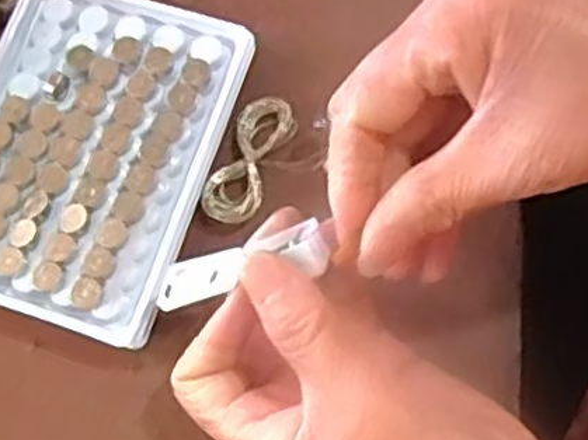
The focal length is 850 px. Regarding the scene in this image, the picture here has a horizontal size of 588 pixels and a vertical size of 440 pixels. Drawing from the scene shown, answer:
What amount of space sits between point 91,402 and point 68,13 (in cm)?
15.4

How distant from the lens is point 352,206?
24.8 cm

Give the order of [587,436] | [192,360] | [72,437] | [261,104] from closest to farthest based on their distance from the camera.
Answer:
[192,360]
[72,437]
[261,104]
[587,436]

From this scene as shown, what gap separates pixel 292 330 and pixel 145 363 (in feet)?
0.28

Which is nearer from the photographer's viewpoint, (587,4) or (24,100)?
(587,4)

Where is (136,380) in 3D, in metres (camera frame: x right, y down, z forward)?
(-0.058, 0.059, 0.308)

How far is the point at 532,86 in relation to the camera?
225mm

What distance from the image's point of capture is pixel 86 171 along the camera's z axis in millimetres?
312

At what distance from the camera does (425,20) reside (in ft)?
0.75

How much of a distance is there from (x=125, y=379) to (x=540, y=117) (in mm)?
173

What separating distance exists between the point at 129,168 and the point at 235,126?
44mm

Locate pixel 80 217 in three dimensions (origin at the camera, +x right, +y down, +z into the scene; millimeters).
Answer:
(-78, -1, 309)

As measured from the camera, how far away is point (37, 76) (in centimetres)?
32.9

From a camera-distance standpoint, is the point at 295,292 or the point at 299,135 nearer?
the point at 295,292

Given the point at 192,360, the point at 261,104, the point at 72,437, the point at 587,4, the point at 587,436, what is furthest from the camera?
the point at 587,436

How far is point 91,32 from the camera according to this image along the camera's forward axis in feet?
1.10

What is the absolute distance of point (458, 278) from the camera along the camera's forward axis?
1.002 feet

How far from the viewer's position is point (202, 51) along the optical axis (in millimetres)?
334

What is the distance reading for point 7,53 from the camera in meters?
0.34

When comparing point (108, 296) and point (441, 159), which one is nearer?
point (441, 159)

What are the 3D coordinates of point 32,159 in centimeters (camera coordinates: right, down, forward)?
(-9.8, -2.3, 31.7)

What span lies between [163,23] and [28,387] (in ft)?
0.49

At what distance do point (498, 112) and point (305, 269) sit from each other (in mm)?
72
